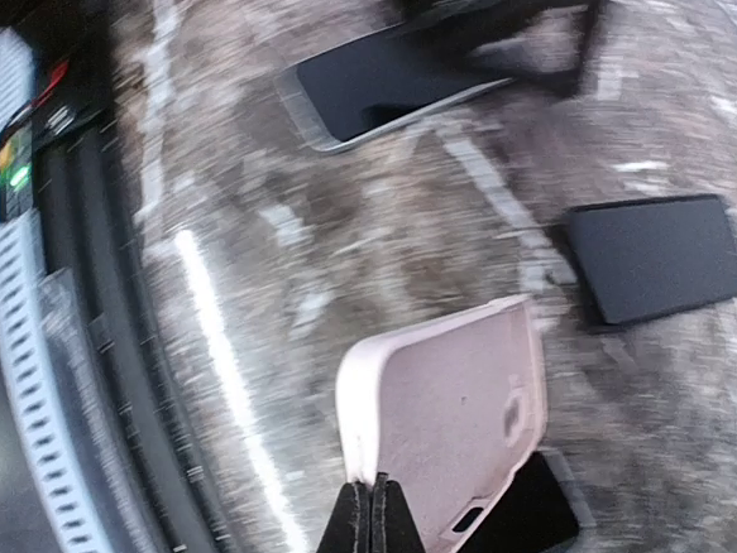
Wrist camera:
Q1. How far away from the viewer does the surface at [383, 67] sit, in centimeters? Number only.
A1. 25.1

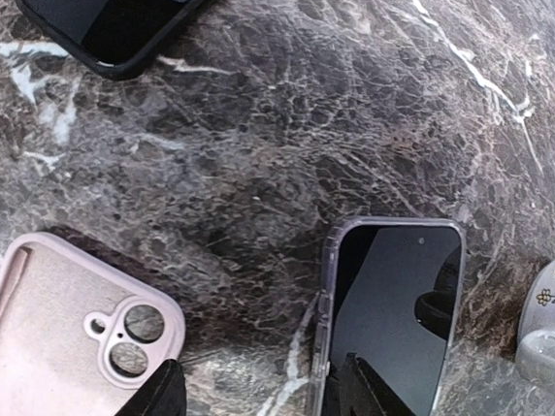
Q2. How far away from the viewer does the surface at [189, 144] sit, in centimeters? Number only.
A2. 12.2

